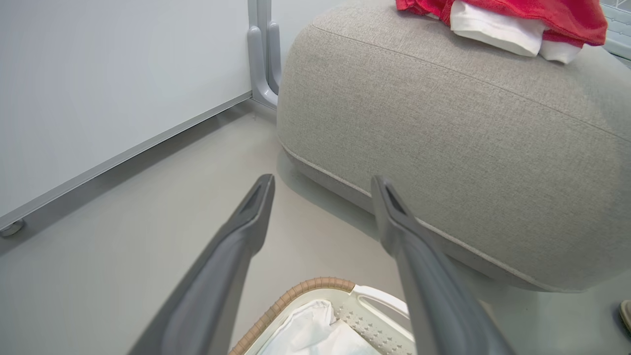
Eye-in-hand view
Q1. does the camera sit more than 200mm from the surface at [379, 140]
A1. Yes

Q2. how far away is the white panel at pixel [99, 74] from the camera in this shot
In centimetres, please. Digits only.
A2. 35.4

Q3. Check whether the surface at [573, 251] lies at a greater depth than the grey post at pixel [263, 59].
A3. No

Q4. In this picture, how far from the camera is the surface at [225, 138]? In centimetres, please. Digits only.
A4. 62.3

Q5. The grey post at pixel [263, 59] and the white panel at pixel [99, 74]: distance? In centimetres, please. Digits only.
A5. 35.9

